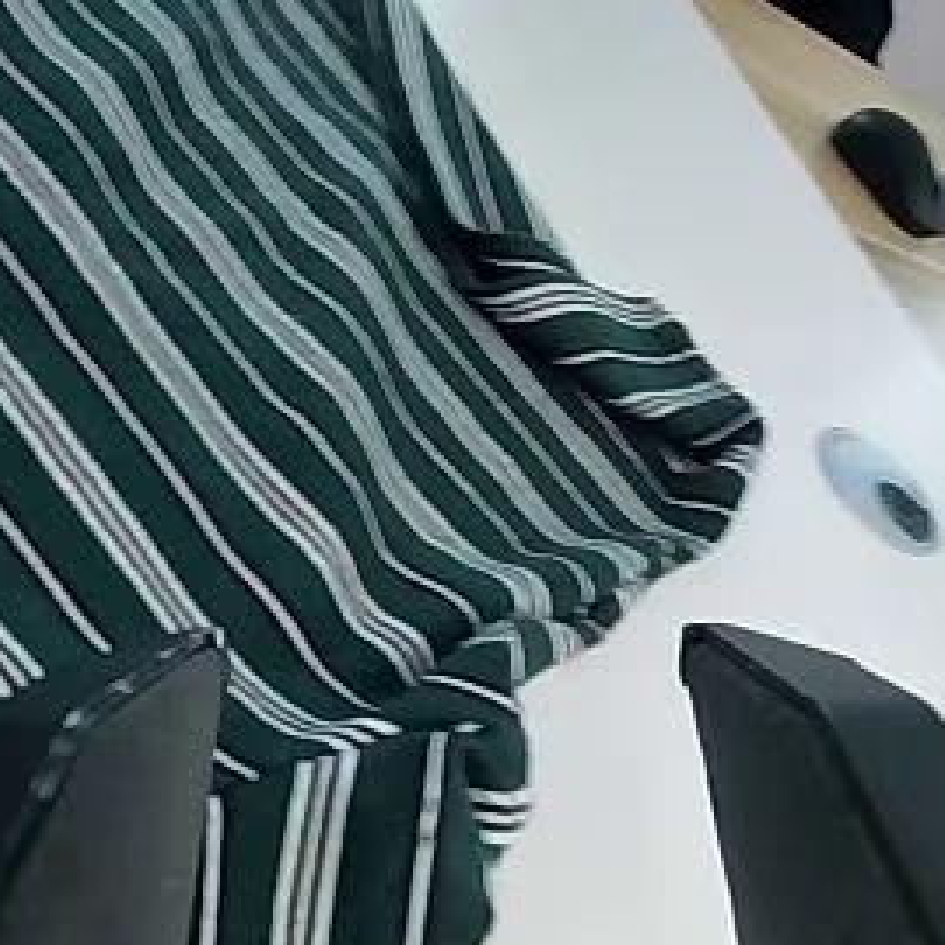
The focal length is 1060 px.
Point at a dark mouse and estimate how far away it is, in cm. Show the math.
Pixel: (890, 159)
Endpoints: (858, 114), (943, 233)
Size in pixels = √((943 - 858)² + (233 - 114)²) = 146 px
True size ≈ 8.3 cm
Depth = focal length · true size / size in pixels = 1060 · 8.3 / 146 = 60.3 cm
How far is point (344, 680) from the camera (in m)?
0.20
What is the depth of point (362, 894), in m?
0.17
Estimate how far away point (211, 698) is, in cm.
10.2
